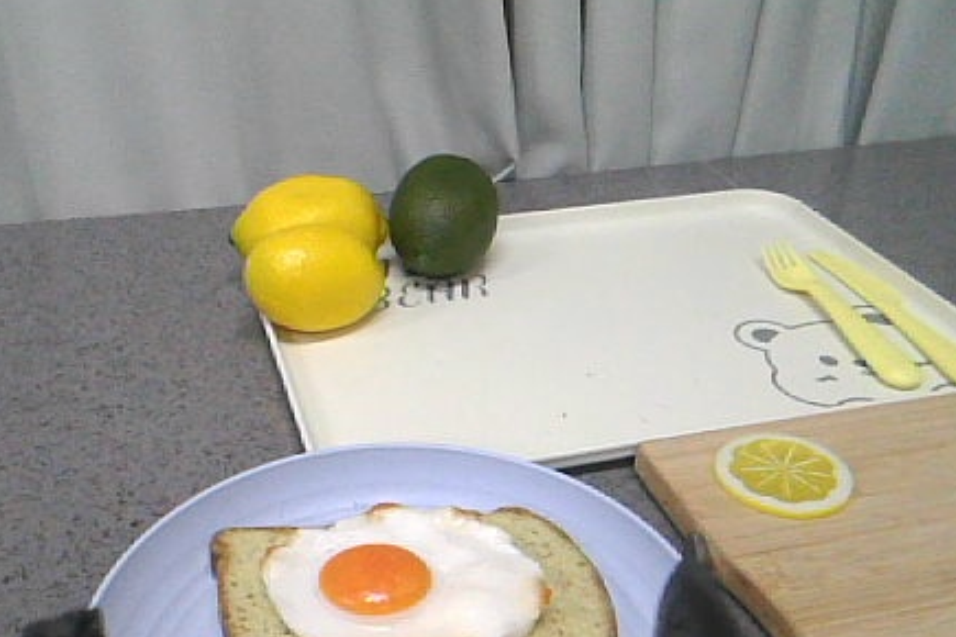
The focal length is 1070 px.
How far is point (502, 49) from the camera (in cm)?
73.8
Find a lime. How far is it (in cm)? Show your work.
Location: (445, 194)
Edges: (443, 154), (443, 275)
Size in pixels = 275 - 154 = 121 px
Actual size: about 7.2 cm
Distance from the camera = focal length * actual size / size in pixels = 1070 * 7.2 / 121 = 63.7 cm
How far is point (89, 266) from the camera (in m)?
0.687
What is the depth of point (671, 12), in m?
0.768
